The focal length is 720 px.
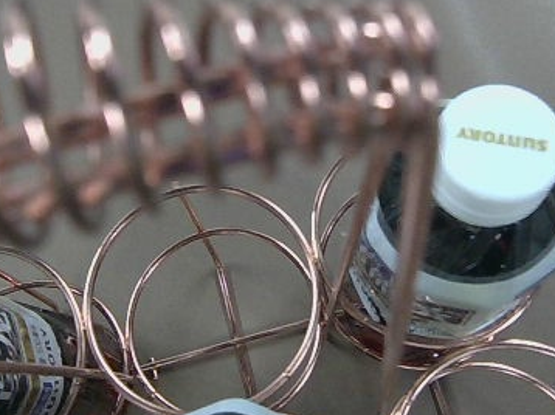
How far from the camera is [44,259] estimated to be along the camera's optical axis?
0.392 m

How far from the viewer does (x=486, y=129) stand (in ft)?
0.541

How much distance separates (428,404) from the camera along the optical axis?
35.3 centimetres

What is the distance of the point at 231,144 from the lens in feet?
0.510

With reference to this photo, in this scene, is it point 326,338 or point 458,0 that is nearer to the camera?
point 326,338

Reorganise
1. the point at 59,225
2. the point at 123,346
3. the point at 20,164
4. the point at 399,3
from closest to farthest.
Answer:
the point at 20,164 < the point at 123,346 < the point at 59,225 < the point at 399,3

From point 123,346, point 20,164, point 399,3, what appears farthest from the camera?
point 399,3

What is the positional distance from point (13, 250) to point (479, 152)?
11.41 inches

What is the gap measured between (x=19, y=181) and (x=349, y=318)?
0.667 ft

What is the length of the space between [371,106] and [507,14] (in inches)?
13.78

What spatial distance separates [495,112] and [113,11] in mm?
335

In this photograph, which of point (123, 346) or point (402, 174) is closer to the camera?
point (402, 174)

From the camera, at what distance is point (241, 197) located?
1.299 ft

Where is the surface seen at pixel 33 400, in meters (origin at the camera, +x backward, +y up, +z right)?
(-0.247, -0.065, -0.083)

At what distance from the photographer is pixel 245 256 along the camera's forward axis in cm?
38.4

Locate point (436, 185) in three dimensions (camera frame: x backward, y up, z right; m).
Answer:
(-0.171, 0.005, 0.038)

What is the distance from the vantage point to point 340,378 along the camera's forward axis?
1.177ft

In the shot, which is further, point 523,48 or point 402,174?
point 523,48

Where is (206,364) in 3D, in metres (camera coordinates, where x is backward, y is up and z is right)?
(-0.366, -0.079, -0.036)

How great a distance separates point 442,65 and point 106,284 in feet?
0.743

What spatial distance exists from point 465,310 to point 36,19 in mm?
349

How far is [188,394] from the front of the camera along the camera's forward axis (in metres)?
0.364

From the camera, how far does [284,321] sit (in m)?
0.371
